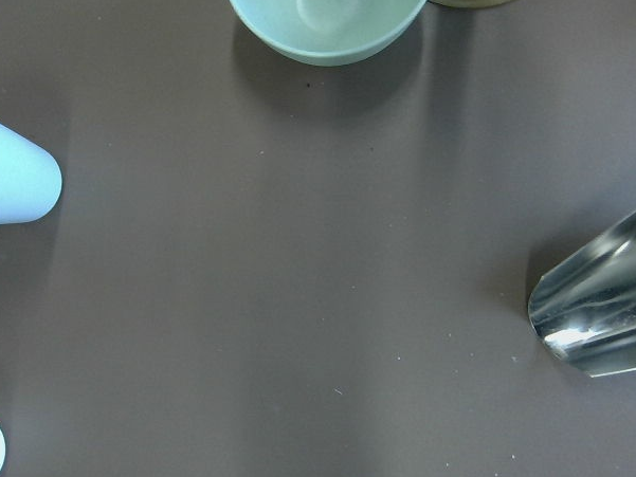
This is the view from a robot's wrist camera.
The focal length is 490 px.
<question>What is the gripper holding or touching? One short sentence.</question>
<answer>No gripper is visible holding or touching anything.</answer>
<question>Is the spot at pixel (635, 380) at less than 22 inches from the camera? True or false?</question>
<answer>true</answer>
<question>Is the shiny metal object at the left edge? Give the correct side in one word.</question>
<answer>Right</answer>
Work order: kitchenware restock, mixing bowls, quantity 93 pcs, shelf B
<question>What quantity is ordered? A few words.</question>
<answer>93 pcs</answer>
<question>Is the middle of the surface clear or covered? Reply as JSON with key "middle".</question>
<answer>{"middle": "clear"}</answer>
